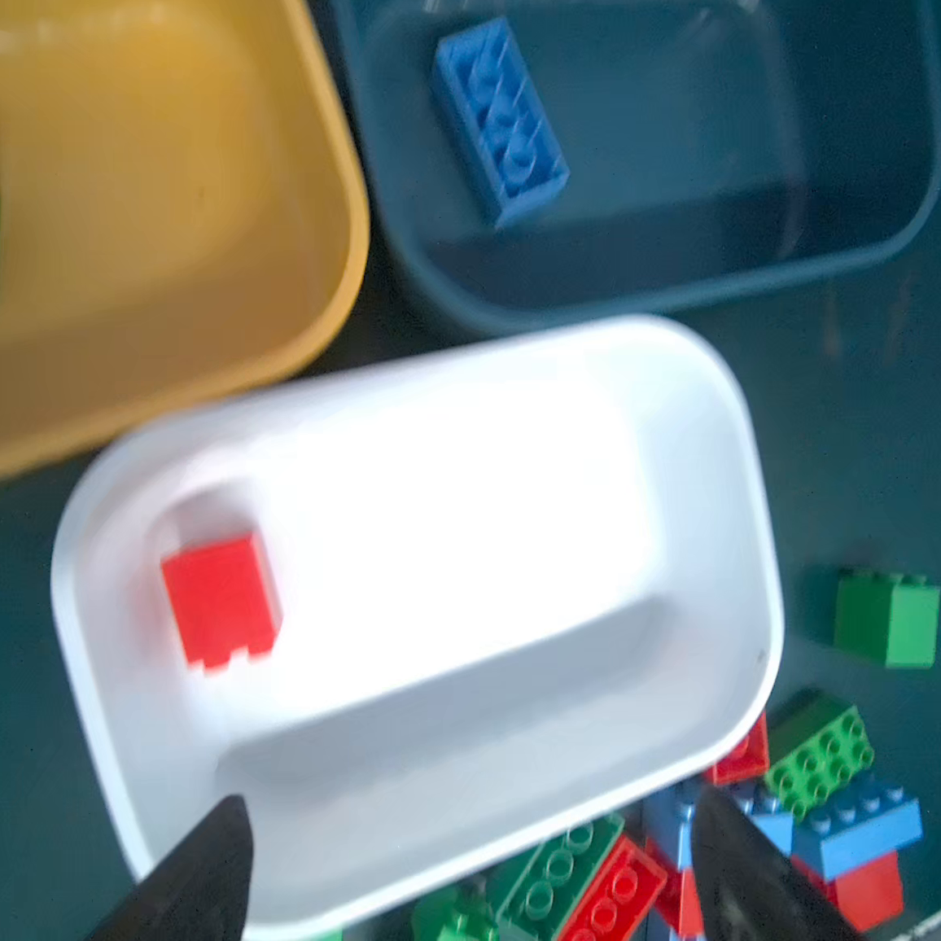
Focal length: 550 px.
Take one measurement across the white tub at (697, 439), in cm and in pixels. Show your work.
Actual size ≈ 24.2 cm
Edges: (81, 720), (772, 537)
Size in pixels = √((772 − 81)² + (720 − 537)²) = 715 px
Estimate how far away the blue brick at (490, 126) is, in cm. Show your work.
Actual size ≈ 3.8 cm
Edges: (456, 140), (542, 105)
Size in pixels = √((542 − 456)² + (140 − 105)²) = 93 px
Distance from the camera = focal length × actual size / size in pixels = 550 × 3.8 / 93 = 22.5 cm
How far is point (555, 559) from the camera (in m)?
0.262
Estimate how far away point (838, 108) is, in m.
0.259
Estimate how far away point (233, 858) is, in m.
0.084
